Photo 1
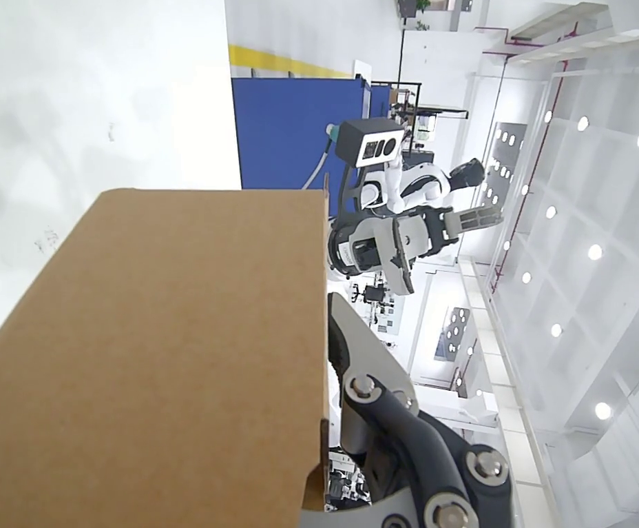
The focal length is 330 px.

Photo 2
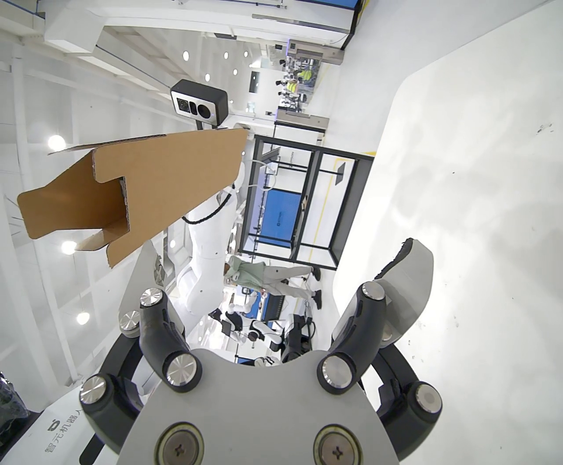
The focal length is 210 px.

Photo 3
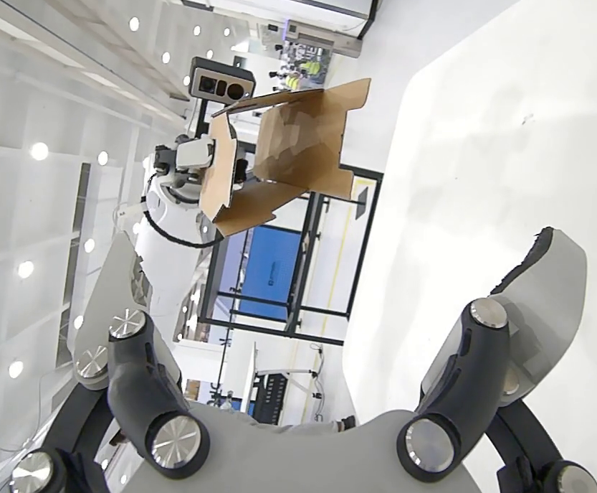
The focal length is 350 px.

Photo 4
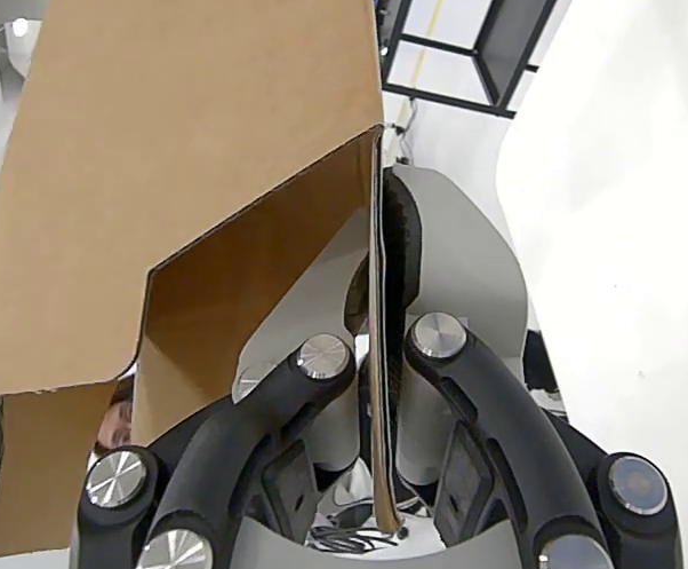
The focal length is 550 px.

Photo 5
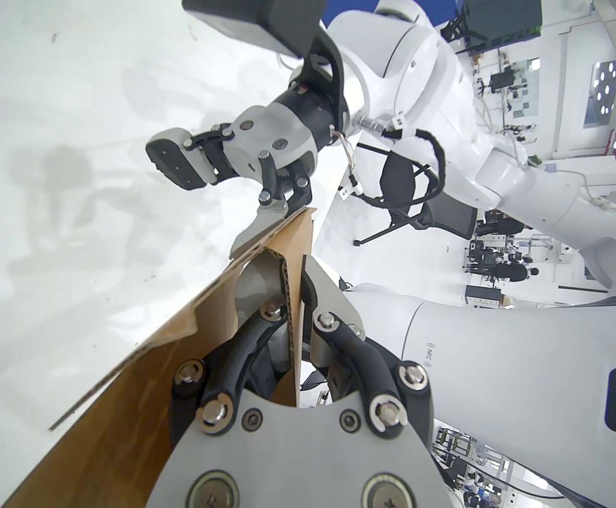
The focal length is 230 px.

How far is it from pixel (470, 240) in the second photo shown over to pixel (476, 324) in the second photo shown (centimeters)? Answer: About 9.4cm.
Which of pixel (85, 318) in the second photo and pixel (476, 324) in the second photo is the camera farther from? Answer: Pixel (85, 318) in the second photo.
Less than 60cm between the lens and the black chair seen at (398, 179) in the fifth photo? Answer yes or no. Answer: No.
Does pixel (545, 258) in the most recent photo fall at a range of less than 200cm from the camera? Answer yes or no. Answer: No.
